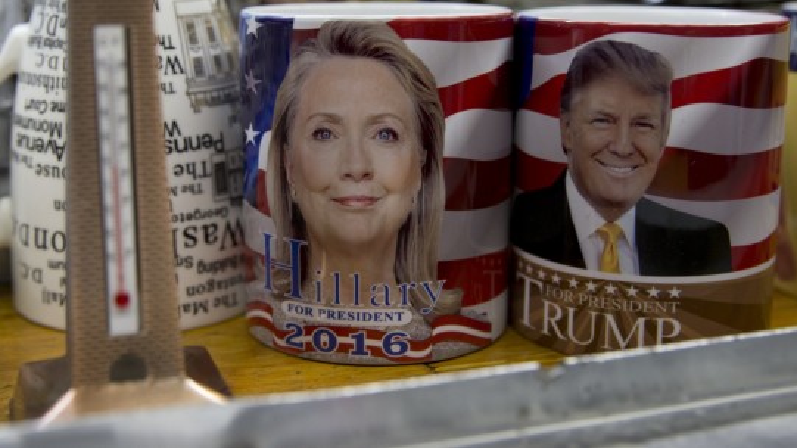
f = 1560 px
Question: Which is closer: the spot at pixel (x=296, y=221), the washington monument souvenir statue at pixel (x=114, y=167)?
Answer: washington monument souvenir statue at pixel (x=114, y=167)

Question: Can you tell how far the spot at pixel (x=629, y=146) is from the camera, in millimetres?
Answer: 454

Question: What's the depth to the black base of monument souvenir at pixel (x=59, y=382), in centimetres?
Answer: 41.9

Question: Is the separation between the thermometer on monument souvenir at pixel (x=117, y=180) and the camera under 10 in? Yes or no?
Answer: No.

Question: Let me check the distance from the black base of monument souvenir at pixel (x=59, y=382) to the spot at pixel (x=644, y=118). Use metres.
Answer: 0.180

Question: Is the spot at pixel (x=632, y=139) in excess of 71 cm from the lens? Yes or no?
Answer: No.

